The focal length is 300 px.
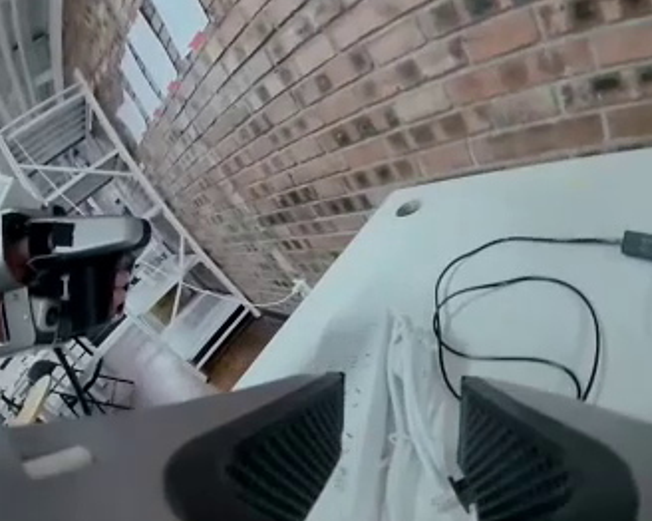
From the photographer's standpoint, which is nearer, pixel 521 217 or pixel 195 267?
pixel 521 217

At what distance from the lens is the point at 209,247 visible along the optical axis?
1939mm

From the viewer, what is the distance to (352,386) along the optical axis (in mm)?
282

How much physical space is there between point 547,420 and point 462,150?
21.48 inches

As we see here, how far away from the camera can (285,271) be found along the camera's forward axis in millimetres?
1430

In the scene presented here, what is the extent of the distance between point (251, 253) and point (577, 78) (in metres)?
1.46

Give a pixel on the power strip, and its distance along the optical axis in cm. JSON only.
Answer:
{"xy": [386, 364], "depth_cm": 28.2}

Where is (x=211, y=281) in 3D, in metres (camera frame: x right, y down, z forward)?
(-0.967, 0.182, 2.580)

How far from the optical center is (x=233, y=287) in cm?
214.7

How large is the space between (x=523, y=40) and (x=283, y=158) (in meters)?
0.68

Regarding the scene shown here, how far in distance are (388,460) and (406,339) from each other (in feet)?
0.35

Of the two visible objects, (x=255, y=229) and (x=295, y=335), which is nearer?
(x=295, y=335)

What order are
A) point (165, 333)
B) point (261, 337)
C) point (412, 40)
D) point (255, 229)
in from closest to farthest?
point (412, 40), point (255, 229), point (261, 337), point (165, 333)

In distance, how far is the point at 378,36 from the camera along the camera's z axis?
0.44 m

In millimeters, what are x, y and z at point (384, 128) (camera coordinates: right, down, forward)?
(113, -273, 572)

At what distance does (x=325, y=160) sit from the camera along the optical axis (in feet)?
2.47

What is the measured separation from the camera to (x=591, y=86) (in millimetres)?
277

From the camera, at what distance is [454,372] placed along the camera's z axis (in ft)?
0.84
